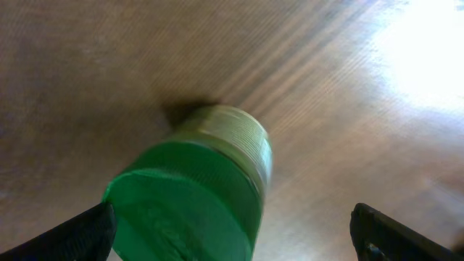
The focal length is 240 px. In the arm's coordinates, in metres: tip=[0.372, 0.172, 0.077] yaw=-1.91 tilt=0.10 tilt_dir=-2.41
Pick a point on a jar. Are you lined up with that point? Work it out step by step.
Jar: at (190, 190)
Spot straight below the gripper: (229, 215)
Offset right in the image ≈ -0.015 m
Offset up in the image ≈ 0.013 m
Image right, in the arm's axes = (cos(yaw), sin(yaw)) = (cos(-1.91), sin(-1.91)) = (-0.333, -0.943)
Image up, in the arm's axes = (-sin(yaw), cos(yaw)) = (0.943, -0.333)
Move = offset right × image right + offset up × image up = -0.015 × (-0.333, -0.943) + 0.013 × (0.943, -0.333) = (0.017, 0.010) m
New position = tip + move = (0.372, 0.172) + (0.017, 0.010) = (0.389, 0.182) m
Length of the move = √(0.017² + 0.010²) = 0.01972 m
Lined up (within 0.02 m)? 0.01972 < 0.02, so yes
